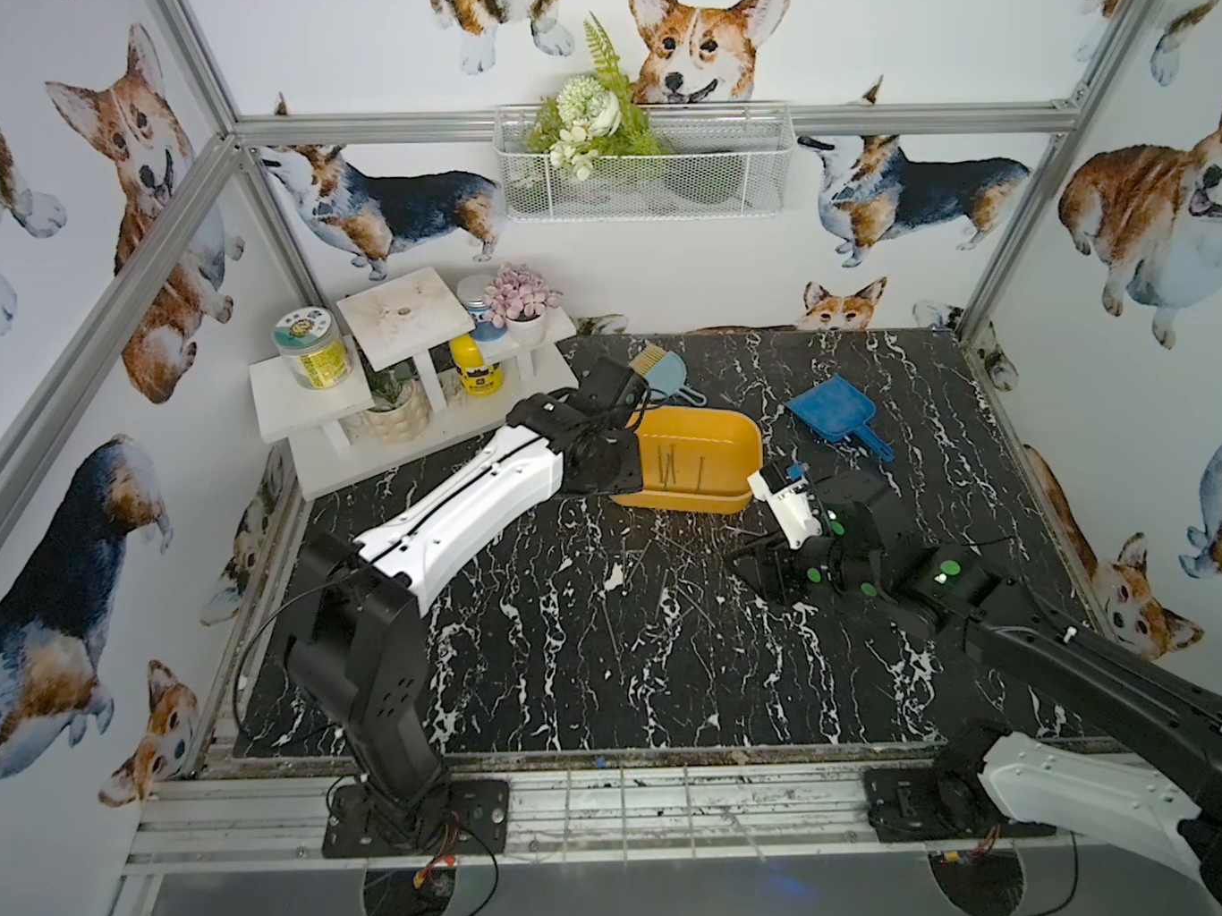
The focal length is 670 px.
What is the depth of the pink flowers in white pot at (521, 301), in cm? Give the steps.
Edges: (502, 328), (540, 274)
Actual size ≈ 9.4 cm
Size in pixels = √((540 - 502)² + (328 - 274)²) = 66 px
Distance from the camera = focal length × actual size / size in pixels = 670 × 9.4 / 66 = 95.4 cm
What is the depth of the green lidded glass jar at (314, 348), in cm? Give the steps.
Edges: (293, 308), (334, 388)
Actual size ≈ 12.3 cm
Size in pixels = √((334 - 293)² + (388 - 308)²) = 90 px
Distance from the camera = focal length × actual size / size in pixels = 670 × 12.3 / 90 = 91.6 cm
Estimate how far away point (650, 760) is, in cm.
80.8
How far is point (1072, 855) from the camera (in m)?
0.727
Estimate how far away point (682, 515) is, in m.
1.000
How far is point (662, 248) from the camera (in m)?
1.126
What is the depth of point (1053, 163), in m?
0.996
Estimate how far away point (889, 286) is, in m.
1.207
